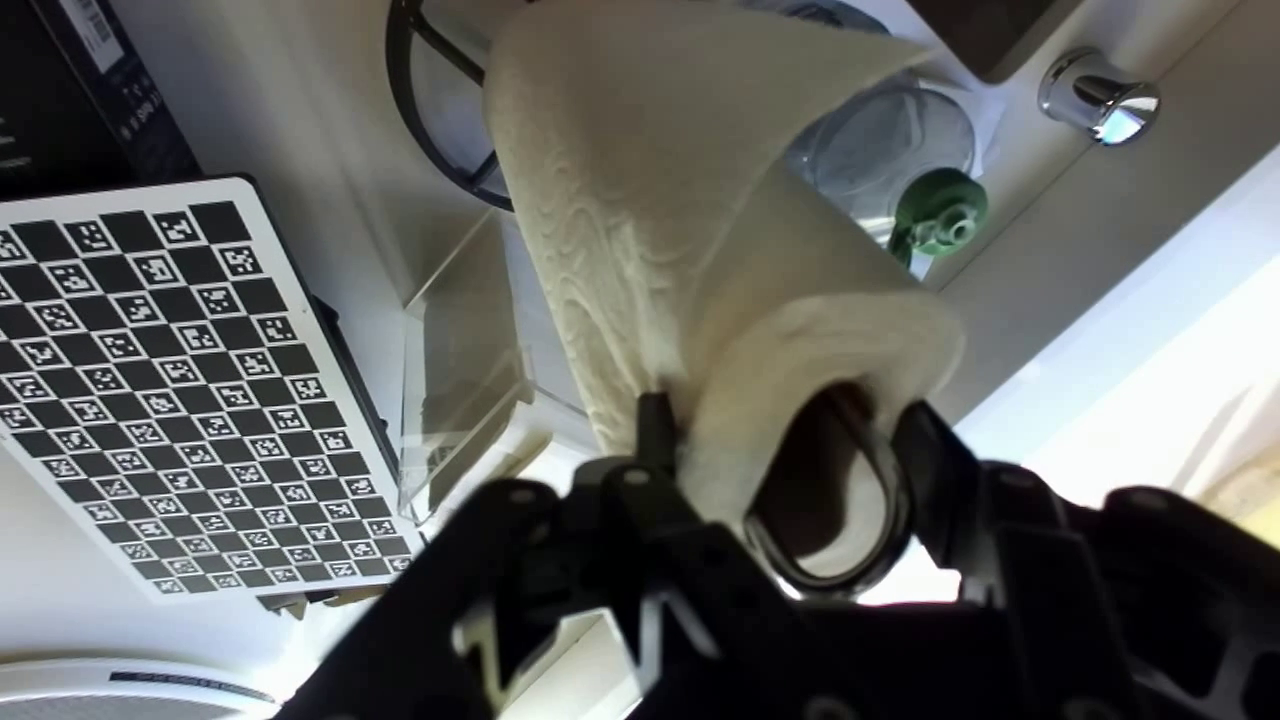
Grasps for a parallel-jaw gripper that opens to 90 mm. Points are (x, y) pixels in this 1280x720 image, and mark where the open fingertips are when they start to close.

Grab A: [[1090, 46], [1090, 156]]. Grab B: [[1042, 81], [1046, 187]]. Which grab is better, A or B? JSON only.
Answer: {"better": "A", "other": "slips"}

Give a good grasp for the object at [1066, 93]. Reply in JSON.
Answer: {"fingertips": [[1064, 144], [1127, 50]]}

